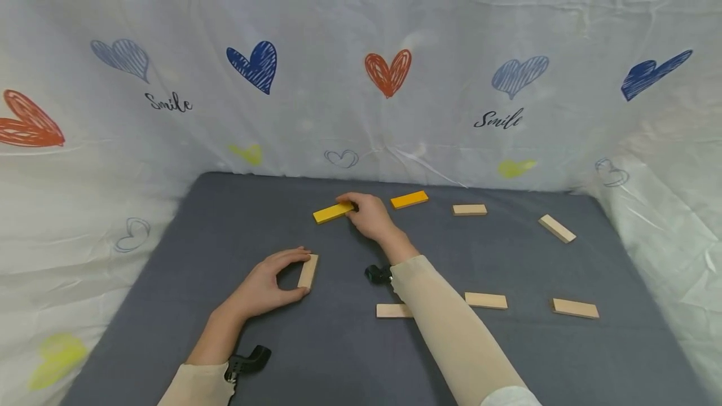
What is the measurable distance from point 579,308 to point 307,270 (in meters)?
0.508

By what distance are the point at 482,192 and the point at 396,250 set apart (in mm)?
305

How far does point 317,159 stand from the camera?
62.5 centimetres

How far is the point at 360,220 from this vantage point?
53.3 centimetres

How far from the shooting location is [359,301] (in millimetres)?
501

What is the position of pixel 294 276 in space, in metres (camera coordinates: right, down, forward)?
(-0.134, 0.156, 0.509)

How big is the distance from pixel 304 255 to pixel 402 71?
400mm

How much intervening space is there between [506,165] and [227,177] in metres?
0.673

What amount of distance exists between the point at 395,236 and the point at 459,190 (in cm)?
25.4

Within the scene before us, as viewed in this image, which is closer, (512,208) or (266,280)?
(266,280)

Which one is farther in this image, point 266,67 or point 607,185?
point 607,185

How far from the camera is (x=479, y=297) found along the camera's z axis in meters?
0.495

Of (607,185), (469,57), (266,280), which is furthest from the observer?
(607,185)

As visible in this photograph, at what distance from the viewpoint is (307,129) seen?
527mm

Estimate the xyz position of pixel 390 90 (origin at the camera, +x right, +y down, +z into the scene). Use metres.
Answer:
(0.042, -0.204, 0.440)

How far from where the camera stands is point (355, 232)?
599 millimetres

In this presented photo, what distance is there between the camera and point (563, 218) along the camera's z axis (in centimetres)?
60.0

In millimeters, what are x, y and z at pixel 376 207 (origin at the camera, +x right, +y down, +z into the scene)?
(25, 12, 538)

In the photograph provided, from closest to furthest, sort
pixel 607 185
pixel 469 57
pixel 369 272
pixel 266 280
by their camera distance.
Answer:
pixel 469 57
pixel 266 280
pixel 369 272
pixel 607 185

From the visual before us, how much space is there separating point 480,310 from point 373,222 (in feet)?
0.874

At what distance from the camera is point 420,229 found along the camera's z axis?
0.601 metres

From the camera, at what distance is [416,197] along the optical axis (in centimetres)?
63.3

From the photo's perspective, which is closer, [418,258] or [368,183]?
[418,258]
